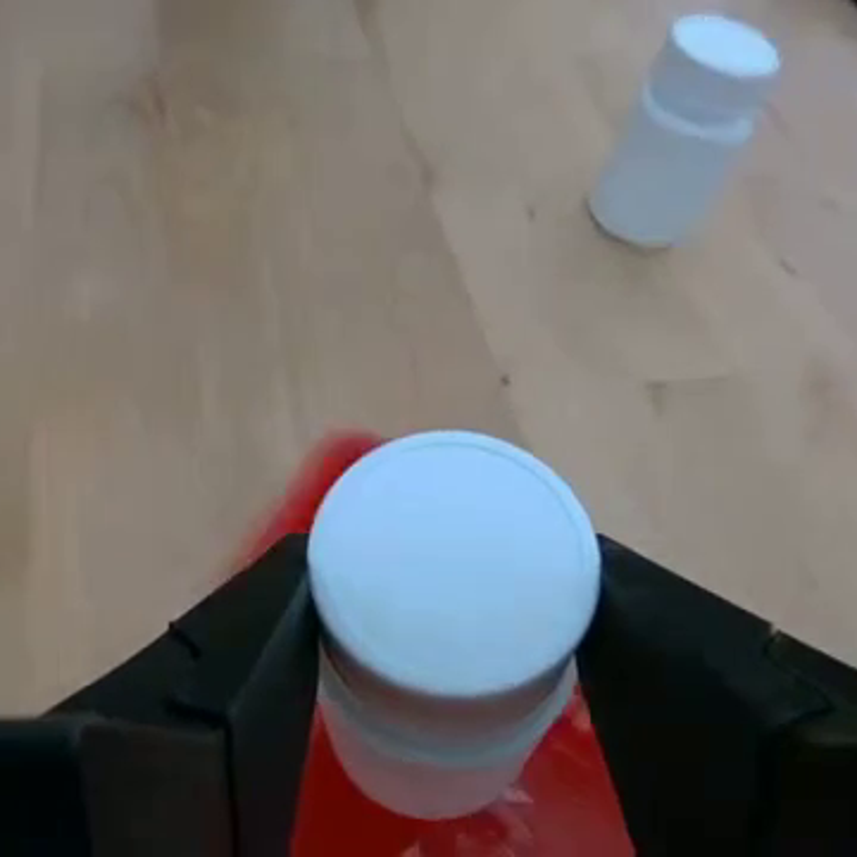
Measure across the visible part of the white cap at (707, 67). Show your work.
True size ≈ 3.6 cm
Edge pixels: (664, 47), (766, 94)
Apparent size = sqrt((766 - 664)^2 + (94 - 47)^2) = 112 px
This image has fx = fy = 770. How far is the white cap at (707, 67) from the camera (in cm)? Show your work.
Distance from the camera = focal length * true size / apparent size = 770 * 3.6 / 112 = 24.8 cm
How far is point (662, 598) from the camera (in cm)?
8.1
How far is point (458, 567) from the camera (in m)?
0.092
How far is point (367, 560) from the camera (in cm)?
9.3
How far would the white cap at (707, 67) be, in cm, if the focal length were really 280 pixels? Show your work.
Distance from the camera = focal length * true size / apparent size = 280 * 3.6 / 112 = 9.0 cm
